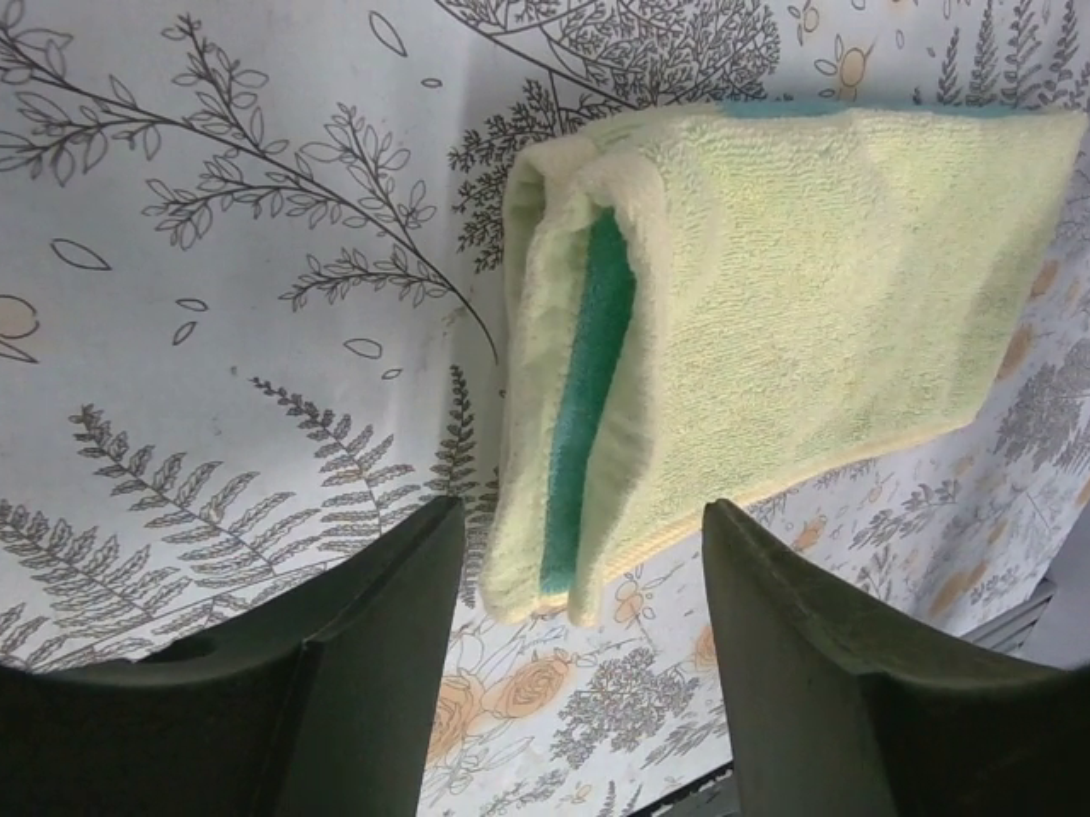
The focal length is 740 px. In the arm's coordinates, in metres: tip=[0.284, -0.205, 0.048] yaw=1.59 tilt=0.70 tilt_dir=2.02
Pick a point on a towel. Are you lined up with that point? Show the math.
Towel: at (774, 254)
Where the gripper would land if it went straight down: (508, 445)
Gap right in the picture ≈ 0.080 m
Gap up in the picture ≈ 0.028 m
Picture right, in the arm's axes = (cos(yaw), sin(yaw)) = (cos(1.59), sin(1.59)) = (-0.019, 1.000)
Picture up, in the arm's axes = (-sin(yaw), cos(yaw)) = (-1.000, -0.019)
Move = gap right × picture right + gap up × picture up = 0.080 × (-0.019, 1.000) + 0.028 × (-1.000, -0.019) = (-0.030, 0.079) m
Goal = tip + move = (0.284, -0.205) + (-0.030, 0.079) = (0.254, -0.126) m
Distance to move = √((-0.030)² + 0.079²) = 0.085 m
Lined up (within 0.02 m)? 0.085 ≥ 0.02, so no
